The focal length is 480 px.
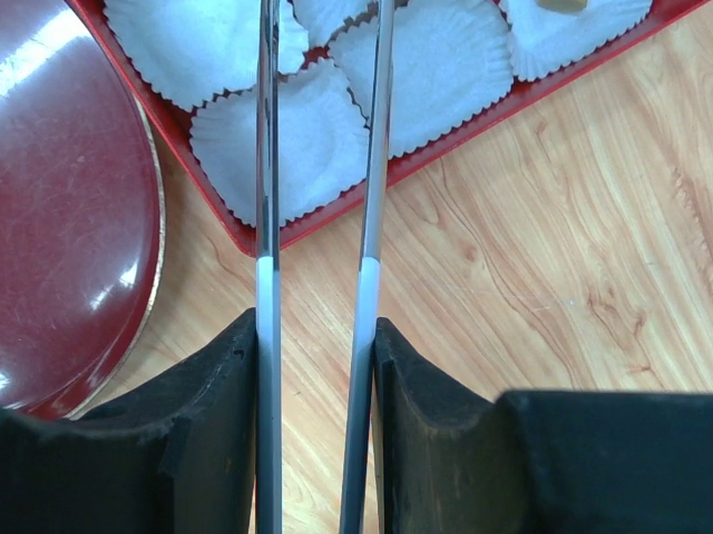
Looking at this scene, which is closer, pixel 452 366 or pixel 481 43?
pixel 481 43

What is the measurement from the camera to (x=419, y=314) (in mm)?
306

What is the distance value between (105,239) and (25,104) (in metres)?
0.075

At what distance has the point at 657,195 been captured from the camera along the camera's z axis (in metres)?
0.308

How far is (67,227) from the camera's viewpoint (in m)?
0.246

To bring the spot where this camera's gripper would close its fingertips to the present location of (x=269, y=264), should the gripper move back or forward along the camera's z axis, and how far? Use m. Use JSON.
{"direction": "back", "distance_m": 0.029}

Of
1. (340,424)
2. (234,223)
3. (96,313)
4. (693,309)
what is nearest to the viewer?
(234,223)

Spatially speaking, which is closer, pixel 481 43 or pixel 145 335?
pixel 481 43

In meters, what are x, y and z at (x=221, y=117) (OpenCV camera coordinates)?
(-0.068, -0.076, 0.237)

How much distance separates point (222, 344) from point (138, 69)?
0.162m

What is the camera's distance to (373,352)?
0.121 metres

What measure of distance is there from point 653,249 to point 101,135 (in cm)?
34.0

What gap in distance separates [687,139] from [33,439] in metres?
0.360

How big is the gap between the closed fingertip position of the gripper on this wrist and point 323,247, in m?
0.134

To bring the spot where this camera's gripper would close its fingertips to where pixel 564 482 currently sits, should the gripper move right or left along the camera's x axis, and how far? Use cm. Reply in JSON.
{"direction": "right", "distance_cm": 2.5}

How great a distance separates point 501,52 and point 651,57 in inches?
3.99

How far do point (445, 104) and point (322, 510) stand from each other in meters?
0.284

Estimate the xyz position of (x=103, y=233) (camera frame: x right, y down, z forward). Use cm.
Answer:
(-13.6, -1.8, 25.0)

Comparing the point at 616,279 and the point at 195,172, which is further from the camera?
the point at 616,279

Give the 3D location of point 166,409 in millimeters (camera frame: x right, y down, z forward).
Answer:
(-31, 23, 76)

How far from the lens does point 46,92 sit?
22.5 cm

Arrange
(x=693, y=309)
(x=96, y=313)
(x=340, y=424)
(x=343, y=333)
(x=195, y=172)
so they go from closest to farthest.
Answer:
1. (x=195, y=172)
2. (x=96, y=313)
3. (x=343, y=333)
4. (x=340, y=424)
5. (x=693, y=309)

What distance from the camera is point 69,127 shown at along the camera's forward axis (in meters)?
0.232

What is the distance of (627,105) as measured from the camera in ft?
0.936

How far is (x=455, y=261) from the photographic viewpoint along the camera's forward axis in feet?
0.978

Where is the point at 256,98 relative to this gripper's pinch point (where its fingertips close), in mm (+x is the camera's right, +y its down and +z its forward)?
(-36, -99, 79)

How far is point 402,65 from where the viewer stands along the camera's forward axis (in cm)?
24.7
